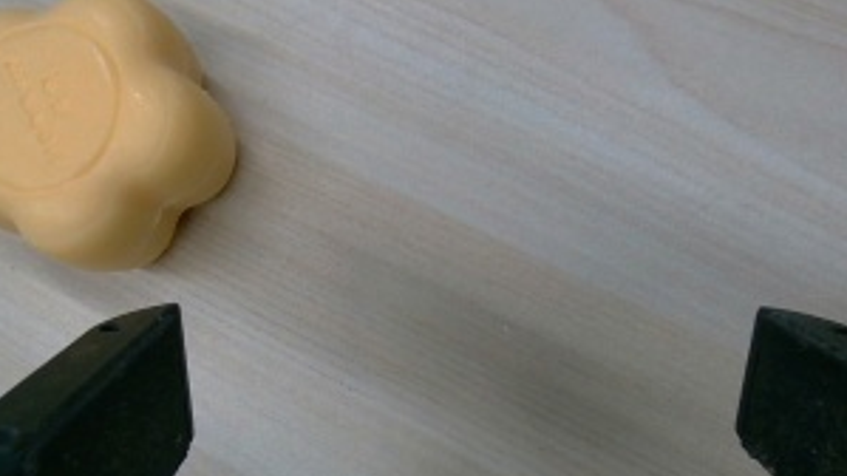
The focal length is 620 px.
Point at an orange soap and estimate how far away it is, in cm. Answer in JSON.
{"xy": [77, 123], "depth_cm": 13.1}
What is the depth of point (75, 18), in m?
0.134
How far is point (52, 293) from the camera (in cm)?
16.6
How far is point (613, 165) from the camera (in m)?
0.148
